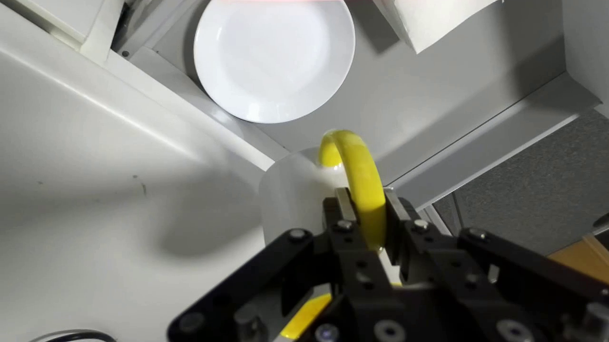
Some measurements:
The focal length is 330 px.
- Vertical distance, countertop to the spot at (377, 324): 15.5cm.
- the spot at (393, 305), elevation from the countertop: 15.1cm.
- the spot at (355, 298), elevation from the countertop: 14.6cm.
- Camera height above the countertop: 17.4cm.
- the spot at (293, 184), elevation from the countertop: 5.0cm.
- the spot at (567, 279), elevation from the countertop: 15.2cm.
